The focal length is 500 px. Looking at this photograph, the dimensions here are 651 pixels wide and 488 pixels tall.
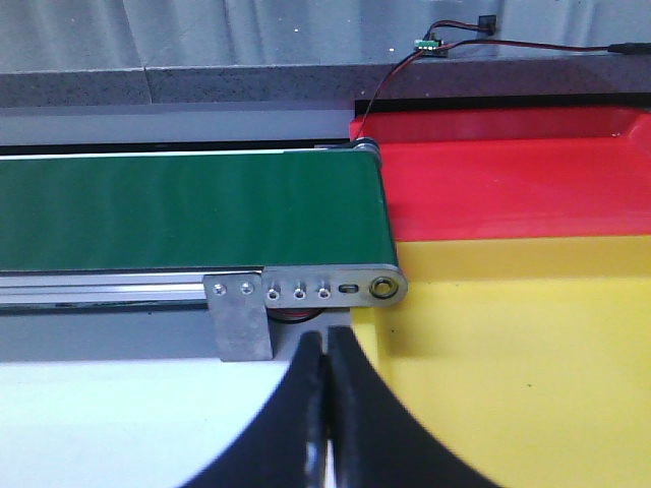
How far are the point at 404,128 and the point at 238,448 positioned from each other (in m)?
0.522

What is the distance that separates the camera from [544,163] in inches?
20.33

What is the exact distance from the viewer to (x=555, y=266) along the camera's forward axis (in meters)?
0.363

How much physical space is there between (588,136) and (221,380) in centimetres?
48.0

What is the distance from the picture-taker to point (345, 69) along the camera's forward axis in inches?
20.55

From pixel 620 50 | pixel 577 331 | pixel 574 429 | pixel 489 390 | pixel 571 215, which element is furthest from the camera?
pixel 620 50

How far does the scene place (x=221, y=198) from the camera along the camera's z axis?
13.67 inches

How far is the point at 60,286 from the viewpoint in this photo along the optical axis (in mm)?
285

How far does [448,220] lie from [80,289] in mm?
291

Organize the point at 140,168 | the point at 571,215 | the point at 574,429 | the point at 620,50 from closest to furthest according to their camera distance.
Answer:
the point at 574,429
the point at 140,168
the point at 571,215
the point at 620,50

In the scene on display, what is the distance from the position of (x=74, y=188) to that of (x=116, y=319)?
100 millimetres

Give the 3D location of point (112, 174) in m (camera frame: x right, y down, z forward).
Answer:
(-0.159, -0.044, 0.381)

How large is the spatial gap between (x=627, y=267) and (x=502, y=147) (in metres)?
0.222

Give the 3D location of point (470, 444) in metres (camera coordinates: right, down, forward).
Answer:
(0.077, 0.110, 0.261)

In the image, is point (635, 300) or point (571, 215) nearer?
point (635, 300)

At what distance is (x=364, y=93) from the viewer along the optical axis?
536 mm

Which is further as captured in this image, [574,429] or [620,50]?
[620,50]

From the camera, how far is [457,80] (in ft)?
1.717

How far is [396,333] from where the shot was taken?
32.7cm

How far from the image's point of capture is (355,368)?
0.310 ft

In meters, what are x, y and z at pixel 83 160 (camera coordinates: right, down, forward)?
(-0.190, -0.058, 0.401)

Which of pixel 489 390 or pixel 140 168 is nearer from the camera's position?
pixel 489 390

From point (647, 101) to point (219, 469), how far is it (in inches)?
24.88
